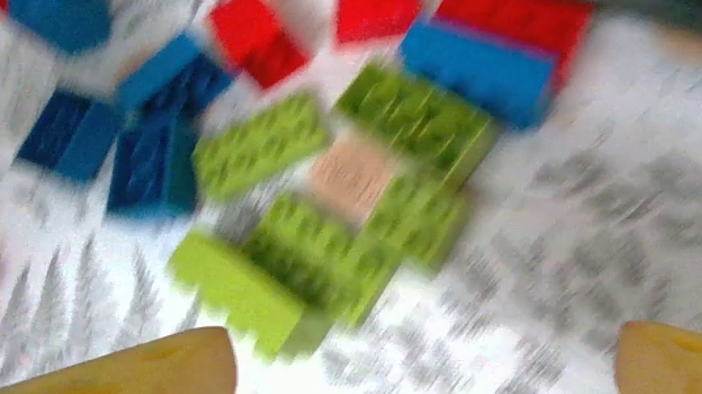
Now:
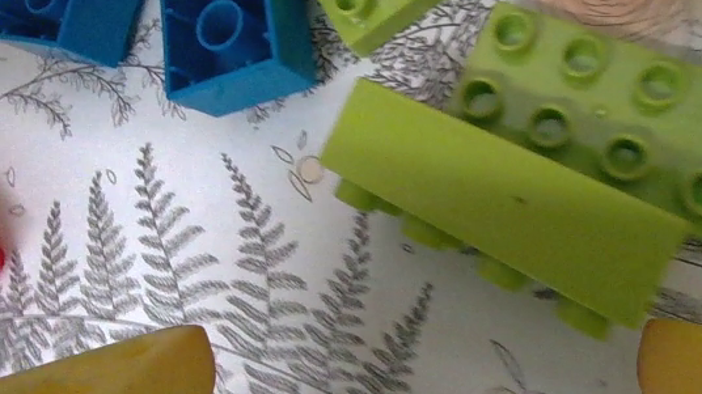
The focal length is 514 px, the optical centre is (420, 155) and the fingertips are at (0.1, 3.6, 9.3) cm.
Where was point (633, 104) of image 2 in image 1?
[325, 251]
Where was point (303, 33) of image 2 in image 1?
[190, 187]
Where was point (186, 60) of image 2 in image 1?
[120, 194]
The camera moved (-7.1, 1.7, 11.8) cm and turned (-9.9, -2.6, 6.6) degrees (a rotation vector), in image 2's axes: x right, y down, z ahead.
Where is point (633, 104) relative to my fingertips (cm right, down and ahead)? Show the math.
In image 1: (325, 251)
Lens distortion: small
Without the rotation = (325, 251) rotated by (9.9, 2.6, -6.6) degrees = (357, 170)
Parallax in x = 357 − 633 = -276 px
Pixels from centre = 357 − 420 = -63 px
Depth = (focal length × move right − pixels from centre × move ahead) ÷ parallax = (514 × (-7.1) − (-63) × 11.8) ÷ (-276) = (-3649.4 − (-743.4)) ÷ (-276) = -2906 ÷ (-276) = 10.5 cm
Right of the camera = (x − centre x) × depth ÷ focal length = (633 − 420) × 10.5 ÷ 514 = 4.4 cm
Down from the camera = (y − centre y) × depth ÷ focal length = (104 − 155) × 10.5 ÷ 514 = -1.0 cm
From the fingertips = (right, down, depth) − fingertips = (4.4, -1.0, 10.5) − (0.1, 3.6, 9.3) = (4.3, -4.6, 1.2) cm
Would closing now pinch that exact spot? no
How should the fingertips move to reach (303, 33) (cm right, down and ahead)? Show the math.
In image 1: (190, 187)
Lens distortion: small
Without the rotation = (190, 187) rotated by (9.9, 2.6, -6.6) degrees = (217, 123)
Parallax in y = 123 − 33 = 90 px
Pixels from centre = 123 − 155 = -32 px
Depth = (focal length × move down − pixels from centre × move ahead) ÷ parallax = (514 × 1.7 − (-32) × 11.8) ÷ 90 = (873.8 − (-377.6)) ÷ 90 = 1251.4 ÷ 90 = 13.9 cm
Right of the camera = (x − centre x) × depth ÷ focal length = (303 − 420) × 13.9 ÷ 514 = -3.2 cm
Down from the camera = (y − centre y) × depth ÷ focal length = (33 − 155) × 13.9 ÷ 514 = -3.3 cm
From the fingertips = (right, down, depth) − fingertips = (-3.2, -3.3, 13.9) − (0.1, 3.6, 9.3) = (-3.3, -6.9, 4.6) cm
Would closing now pinch that exact spot? no
